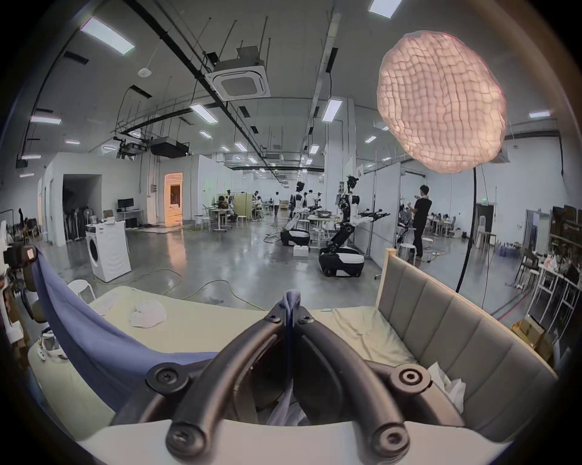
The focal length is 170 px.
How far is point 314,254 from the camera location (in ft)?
11.713

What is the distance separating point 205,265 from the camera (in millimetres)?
2710

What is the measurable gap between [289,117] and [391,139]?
4625 mm

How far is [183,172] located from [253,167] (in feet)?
9.922

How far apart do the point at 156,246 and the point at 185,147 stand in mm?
4604

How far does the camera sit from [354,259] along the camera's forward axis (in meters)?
2.443

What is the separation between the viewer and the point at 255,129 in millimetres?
6888

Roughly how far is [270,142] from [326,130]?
3.020 m

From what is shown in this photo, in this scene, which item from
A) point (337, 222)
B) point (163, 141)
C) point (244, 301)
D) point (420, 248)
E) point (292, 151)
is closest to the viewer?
point (244, 301)

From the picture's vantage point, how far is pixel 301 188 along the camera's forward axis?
4.030 meters

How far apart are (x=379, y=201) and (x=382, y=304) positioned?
2418 mm

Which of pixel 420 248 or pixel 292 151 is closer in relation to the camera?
pixel 420 248

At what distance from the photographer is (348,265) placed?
2408 millimetres

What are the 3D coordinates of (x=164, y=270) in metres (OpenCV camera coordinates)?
(-2.087, 0.627, 2.297)

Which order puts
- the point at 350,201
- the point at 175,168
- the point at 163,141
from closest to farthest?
the point at 350,201
the point at 163,141
the point at 175,168

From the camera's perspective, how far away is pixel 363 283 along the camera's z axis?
7.485ft

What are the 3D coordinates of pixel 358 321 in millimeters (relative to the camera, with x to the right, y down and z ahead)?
(368, 488, 819)

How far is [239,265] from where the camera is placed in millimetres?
2850

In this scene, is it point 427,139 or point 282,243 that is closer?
point 427,139

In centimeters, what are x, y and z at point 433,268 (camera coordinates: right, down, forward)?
(306.5, 76.6, 282.4)

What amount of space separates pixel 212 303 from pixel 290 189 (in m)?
6.311

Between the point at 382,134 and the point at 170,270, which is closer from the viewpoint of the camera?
the point at 170,270

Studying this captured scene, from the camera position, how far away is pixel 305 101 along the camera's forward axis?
518.6 cm
